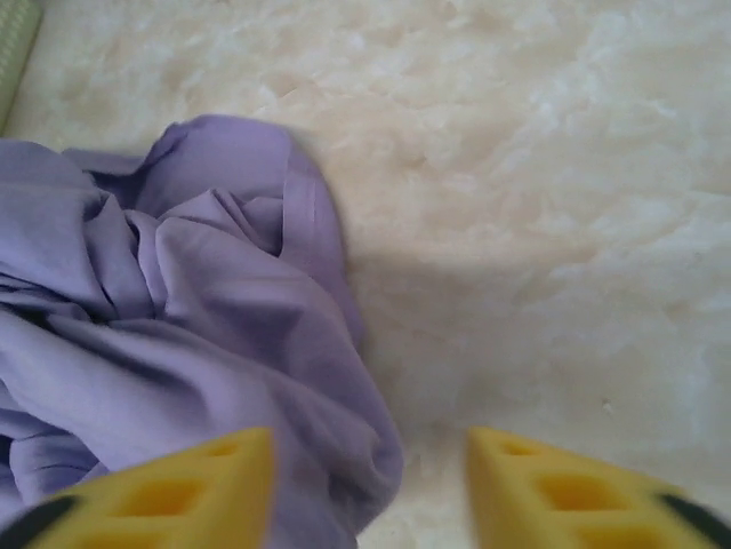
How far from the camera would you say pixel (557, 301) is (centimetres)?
23.2 cm

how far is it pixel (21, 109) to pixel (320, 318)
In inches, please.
19.3 in

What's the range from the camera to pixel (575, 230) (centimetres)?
24.5 cm

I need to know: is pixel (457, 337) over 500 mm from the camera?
no

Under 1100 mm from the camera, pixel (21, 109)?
yes

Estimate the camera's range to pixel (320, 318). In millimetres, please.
192 mm

